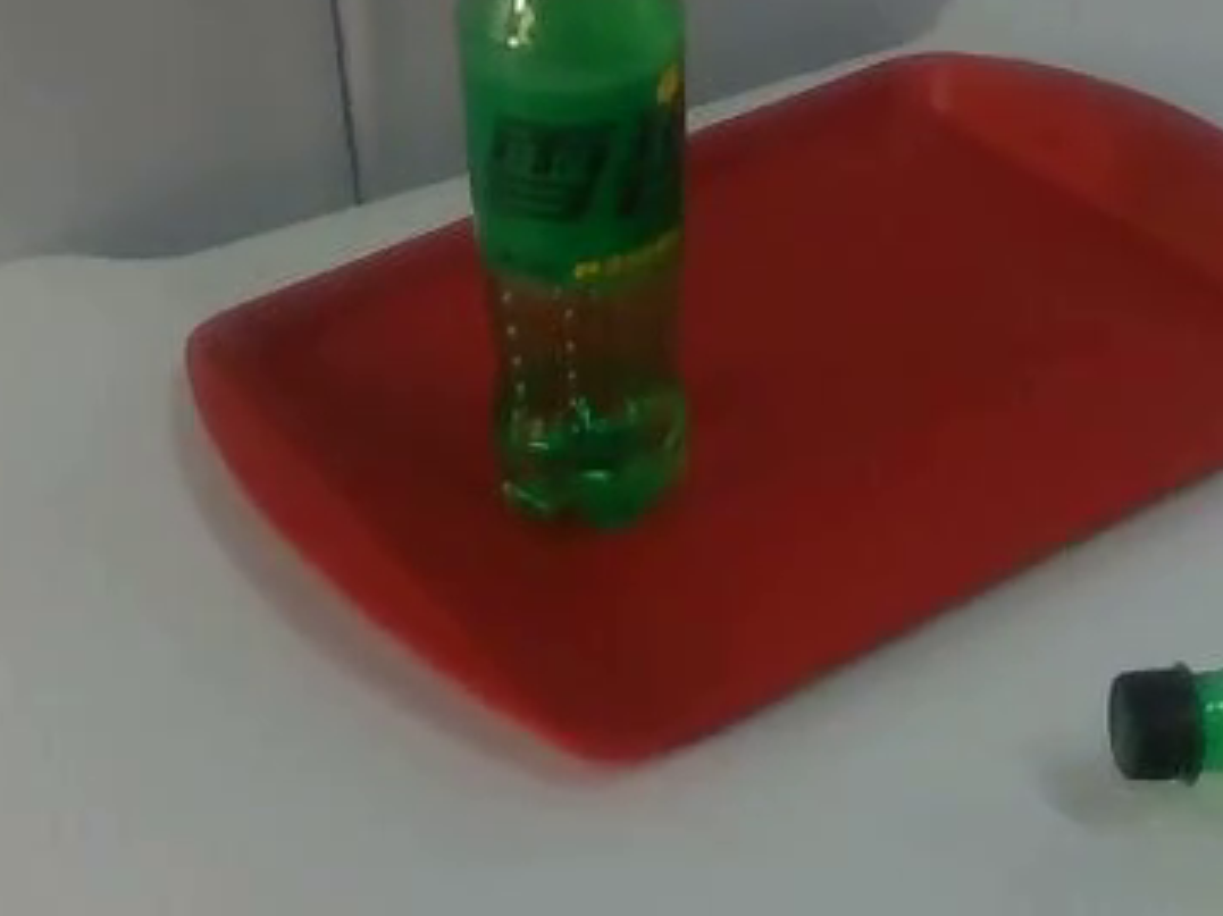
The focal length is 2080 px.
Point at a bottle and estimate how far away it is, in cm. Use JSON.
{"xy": [570, 28], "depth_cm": 53.5}
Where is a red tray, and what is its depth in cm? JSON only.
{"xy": [1003, 301], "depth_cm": 73.9}
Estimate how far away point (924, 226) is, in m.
0.776
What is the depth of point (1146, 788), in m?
0.567
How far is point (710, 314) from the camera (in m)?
0.736
